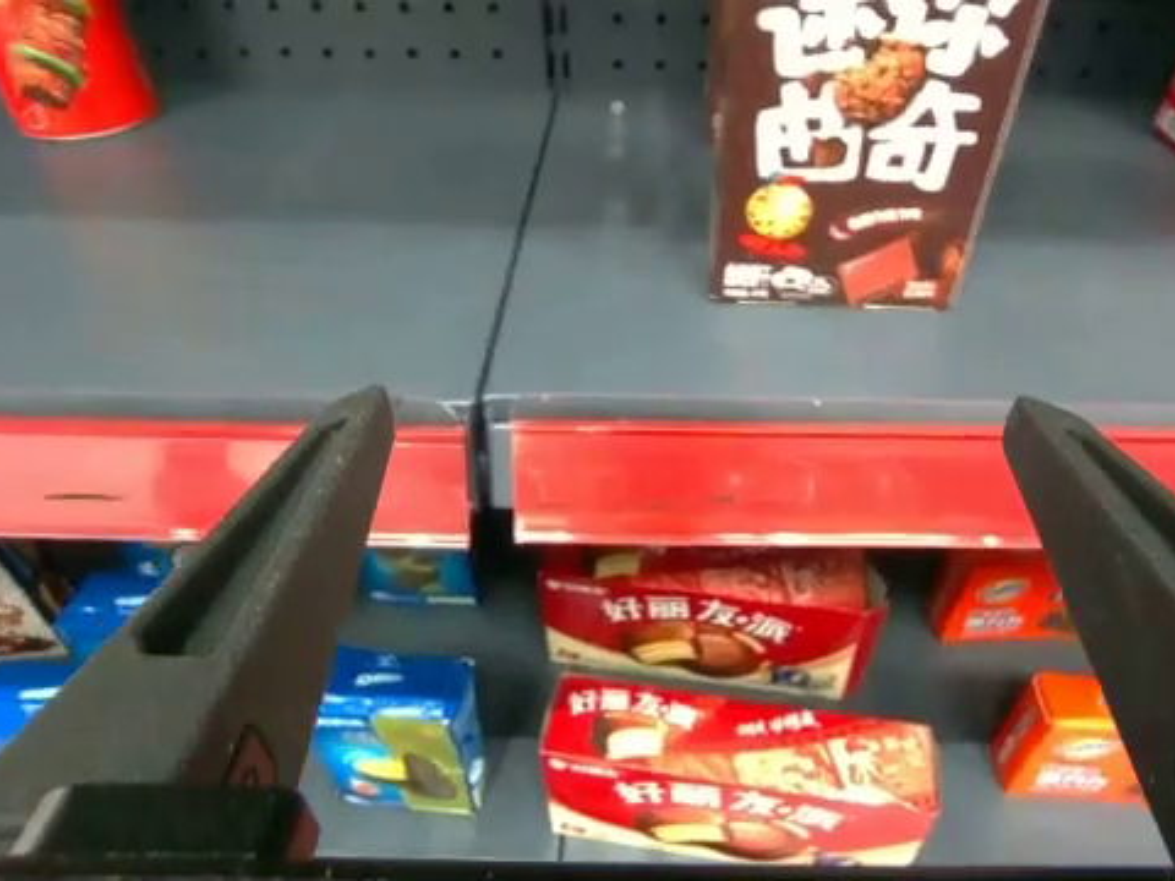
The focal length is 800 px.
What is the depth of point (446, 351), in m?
0.28
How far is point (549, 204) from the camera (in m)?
0.35
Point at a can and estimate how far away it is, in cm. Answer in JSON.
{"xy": [55, 45], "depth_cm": 37.3}
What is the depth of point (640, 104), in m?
0.42
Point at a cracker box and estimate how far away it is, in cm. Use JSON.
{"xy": [696, 774], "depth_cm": 44.3}
